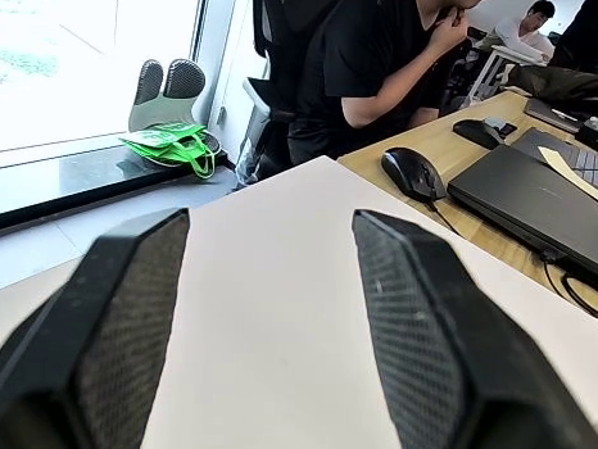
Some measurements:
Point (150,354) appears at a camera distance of 3 inches.
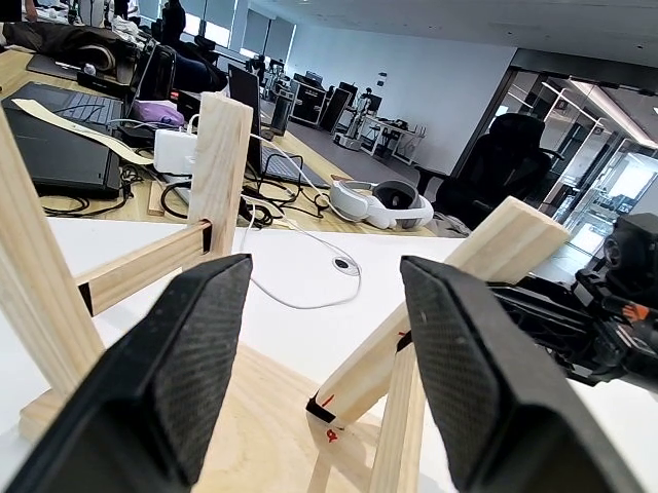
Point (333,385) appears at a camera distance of 10 inches.
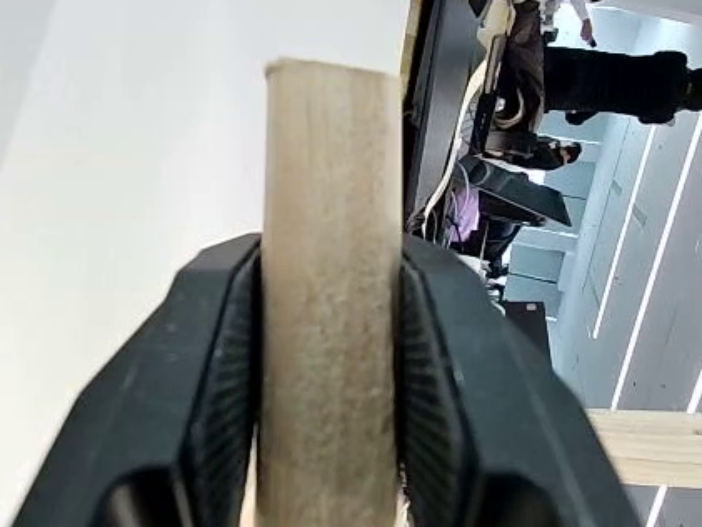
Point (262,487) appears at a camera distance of 3 inches.
